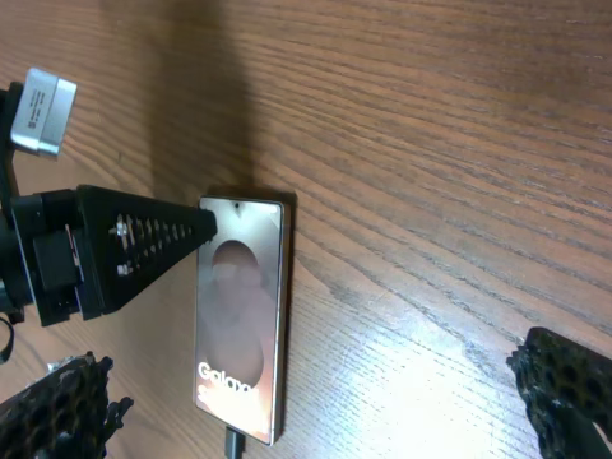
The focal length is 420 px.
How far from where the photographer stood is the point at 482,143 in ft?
0.652

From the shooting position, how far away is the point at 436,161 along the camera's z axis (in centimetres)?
21.1

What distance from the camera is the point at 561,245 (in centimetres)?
18.4

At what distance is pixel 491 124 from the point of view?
19.6cm

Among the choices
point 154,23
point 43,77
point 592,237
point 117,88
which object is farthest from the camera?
point 117,88

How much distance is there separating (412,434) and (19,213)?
9.13 inches

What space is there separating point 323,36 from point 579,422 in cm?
22.8

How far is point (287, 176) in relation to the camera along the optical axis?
260 mm

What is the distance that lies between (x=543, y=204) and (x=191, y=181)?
22.8cm

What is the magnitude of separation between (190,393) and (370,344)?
0.167 m

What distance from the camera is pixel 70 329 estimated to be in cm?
41.7

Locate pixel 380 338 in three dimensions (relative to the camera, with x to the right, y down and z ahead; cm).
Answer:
(4.2, 6.1, 23.4)

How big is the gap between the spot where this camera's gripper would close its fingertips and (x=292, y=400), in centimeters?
19.2

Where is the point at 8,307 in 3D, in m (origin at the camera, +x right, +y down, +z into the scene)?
(-0.155, 0.041, 0.210)

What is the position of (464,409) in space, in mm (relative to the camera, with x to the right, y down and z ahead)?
(81, 92, 211)

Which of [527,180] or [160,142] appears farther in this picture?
[160,142]

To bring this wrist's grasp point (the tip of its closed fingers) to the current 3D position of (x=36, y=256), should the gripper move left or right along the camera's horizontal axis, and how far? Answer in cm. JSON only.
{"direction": "left", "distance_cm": 12.8}

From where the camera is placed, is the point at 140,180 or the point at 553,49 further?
the point at 140,180

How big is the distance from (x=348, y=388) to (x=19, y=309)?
187 mm

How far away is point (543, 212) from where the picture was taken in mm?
187

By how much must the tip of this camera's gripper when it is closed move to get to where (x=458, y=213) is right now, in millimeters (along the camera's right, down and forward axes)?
(78, -42, 112)

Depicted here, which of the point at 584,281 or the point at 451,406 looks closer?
the point at 584,281

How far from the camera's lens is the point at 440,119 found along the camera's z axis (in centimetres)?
20.8

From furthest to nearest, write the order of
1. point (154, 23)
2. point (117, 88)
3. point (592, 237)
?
point (117, 88), point (154, 23), point (592, 237)

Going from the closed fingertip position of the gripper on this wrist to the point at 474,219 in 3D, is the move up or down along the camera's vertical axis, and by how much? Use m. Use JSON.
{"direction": "up", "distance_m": 0.039}

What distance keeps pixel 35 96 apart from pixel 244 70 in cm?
12.4

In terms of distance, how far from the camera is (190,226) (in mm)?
252
